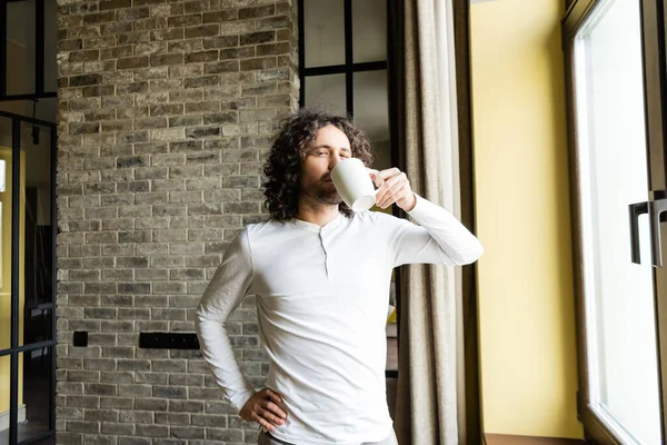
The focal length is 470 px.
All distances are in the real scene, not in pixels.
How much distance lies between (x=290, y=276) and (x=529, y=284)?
862 millimetres

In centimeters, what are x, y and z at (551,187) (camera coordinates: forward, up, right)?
(156, 12, 72)

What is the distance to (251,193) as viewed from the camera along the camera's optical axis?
2395 millimetres

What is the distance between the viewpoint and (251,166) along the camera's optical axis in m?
2.40

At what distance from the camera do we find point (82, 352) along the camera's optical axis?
8.48 feet

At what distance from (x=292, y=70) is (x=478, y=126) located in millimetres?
1171

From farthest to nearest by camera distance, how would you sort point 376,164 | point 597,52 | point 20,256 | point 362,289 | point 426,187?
point 20,256 > point 376,164 > point 426,187 > point 597,52 > point 362,289

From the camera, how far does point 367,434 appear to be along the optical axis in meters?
1.10

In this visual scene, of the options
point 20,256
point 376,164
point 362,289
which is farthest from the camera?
point 20,256

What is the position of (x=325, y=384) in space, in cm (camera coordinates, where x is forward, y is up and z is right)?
(111, -38, -2)

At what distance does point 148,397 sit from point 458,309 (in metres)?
1.70

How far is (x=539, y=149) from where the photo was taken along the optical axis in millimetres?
1568

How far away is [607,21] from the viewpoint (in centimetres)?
133

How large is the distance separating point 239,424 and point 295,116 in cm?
168

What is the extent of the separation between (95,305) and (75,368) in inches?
14.4

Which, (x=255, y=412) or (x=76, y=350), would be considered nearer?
(x=255, y=412)

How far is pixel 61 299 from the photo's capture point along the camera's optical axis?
8.61ft

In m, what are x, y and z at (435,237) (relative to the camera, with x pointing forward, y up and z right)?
(1.17, -0.04, 0.25)

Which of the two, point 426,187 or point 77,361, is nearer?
point 426,187

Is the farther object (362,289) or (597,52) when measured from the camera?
(597,52)

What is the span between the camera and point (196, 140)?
2473mm

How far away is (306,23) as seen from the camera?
267 cm

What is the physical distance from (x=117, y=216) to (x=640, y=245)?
2.40 meters
